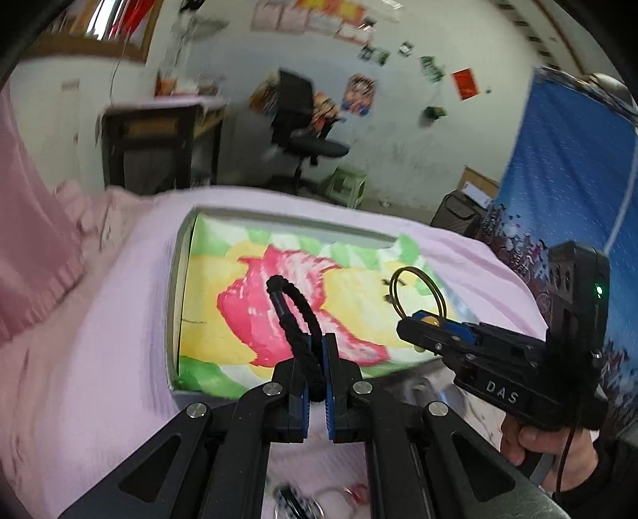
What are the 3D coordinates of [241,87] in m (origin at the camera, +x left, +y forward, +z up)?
(0.557, 1.384, 1.449)

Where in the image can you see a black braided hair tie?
(297,315)

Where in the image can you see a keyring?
[295, 503]

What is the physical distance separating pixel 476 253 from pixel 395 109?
1.876 metres

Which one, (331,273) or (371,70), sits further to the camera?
(371,70)

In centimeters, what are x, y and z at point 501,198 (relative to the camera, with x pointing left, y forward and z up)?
(-110.0, 108.7, 47.2)

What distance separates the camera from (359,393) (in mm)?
77

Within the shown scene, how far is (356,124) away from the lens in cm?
178.9

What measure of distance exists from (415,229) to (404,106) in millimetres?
1898

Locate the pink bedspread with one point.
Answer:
(100, 359)

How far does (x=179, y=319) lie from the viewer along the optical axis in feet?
0.563

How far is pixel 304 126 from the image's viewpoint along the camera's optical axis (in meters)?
1.641

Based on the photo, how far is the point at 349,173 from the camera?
1862 mm

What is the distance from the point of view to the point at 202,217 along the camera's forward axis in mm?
283

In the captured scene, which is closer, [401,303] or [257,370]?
[257,370]

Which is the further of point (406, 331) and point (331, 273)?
point (331, 273)

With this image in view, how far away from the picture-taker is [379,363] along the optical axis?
0.666 feet

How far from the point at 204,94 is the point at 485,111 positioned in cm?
278.2

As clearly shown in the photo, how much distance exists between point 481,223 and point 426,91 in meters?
1.439

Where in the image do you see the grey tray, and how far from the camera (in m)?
[174, 304], 0.167 m

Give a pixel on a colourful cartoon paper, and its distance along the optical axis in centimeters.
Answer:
(249, 316), 21.5 centimeters

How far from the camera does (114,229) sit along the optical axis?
1.376 feet
